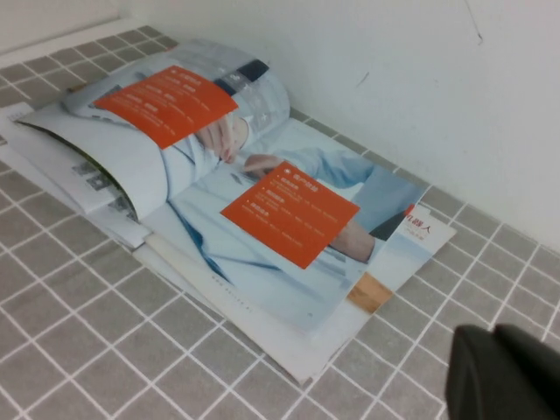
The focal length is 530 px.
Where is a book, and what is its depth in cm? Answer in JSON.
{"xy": [289, 211], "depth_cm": 57.2}
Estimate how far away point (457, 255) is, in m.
0.583
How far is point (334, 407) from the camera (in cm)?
42.4
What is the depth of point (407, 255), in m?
0.565
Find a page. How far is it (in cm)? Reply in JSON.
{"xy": [167, 105], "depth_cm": 59.0}
